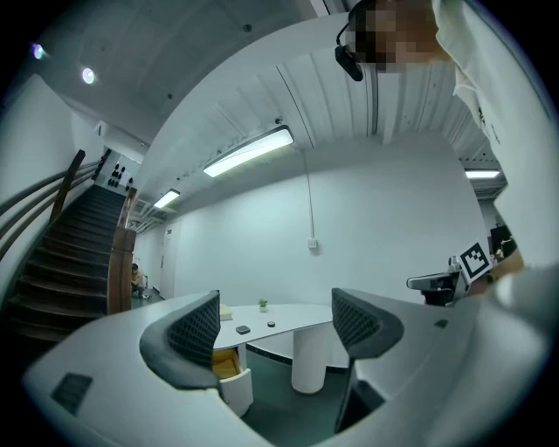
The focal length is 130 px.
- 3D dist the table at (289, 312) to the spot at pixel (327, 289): 43 cm
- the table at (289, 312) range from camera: 96 cm
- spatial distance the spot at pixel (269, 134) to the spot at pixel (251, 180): 102 cm
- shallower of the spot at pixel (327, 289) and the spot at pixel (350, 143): the spot at pixel (327, 289)
